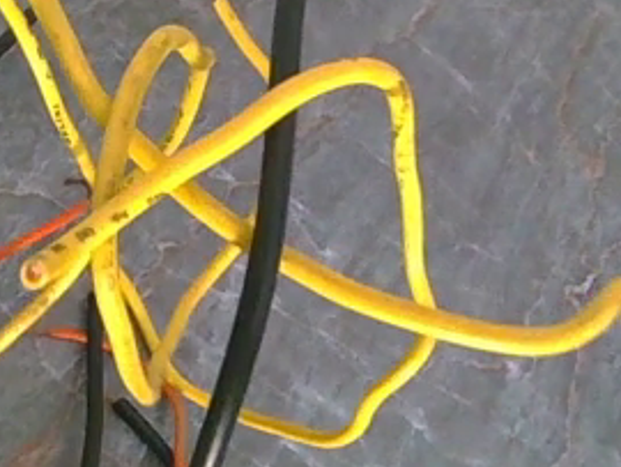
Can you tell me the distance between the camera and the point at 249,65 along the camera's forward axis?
23.3 centimetres

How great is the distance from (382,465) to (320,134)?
0.084 metres

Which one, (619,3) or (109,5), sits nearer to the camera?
(109,5)

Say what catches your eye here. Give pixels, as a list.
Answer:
- black cable [274,178]

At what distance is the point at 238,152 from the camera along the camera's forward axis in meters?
0.221

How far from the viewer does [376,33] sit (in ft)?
0.850

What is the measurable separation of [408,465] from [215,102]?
0.325 feet

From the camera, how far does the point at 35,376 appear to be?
0.179 metres

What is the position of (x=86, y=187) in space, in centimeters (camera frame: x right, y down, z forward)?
(-4.9, -1.0, 19.7)

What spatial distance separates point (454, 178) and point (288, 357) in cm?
7.7

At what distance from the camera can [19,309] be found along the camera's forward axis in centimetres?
18.2

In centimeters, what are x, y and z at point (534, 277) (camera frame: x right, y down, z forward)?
(6.3, 1.2, 25.7)

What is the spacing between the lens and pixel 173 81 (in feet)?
0.718

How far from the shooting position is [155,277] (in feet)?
0.654

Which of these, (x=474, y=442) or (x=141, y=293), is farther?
(x=474, y=442)

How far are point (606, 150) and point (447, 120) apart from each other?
63 millimetres

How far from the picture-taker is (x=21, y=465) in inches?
6.78
